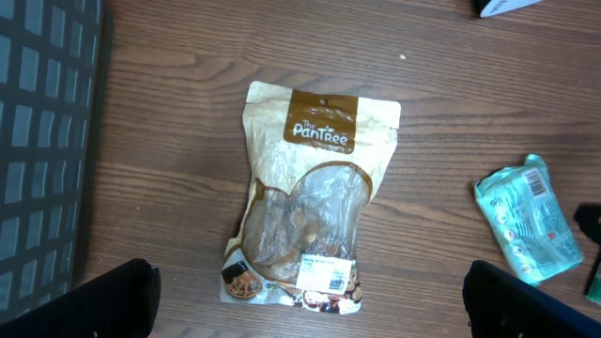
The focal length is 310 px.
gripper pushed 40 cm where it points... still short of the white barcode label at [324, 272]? no
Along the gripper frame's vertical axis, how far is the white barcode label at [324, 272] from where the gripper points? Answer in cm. Go 14.7 cm down.
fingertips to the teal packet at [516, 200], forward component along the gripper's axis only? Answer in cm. 20.3 cm ahead.
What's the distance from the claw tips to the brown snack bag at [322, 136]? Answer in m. 0.213 m in a straight line.
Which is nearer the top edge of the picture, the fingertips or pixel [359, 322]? The fingertips are closer to the top edge than pixel [359, 322].
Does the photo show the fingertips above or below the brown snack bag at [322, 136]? In the photo, the fingertips are below the brown snack bag at [322, 136].
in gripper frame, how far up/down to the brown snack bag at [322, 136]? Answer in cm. It's 2.9 cm down.
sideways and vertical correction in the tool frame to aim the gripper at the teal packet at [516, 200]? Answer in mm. Shift 225 mm right and 97 mm down.
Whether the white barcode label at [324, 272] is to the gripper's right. yes
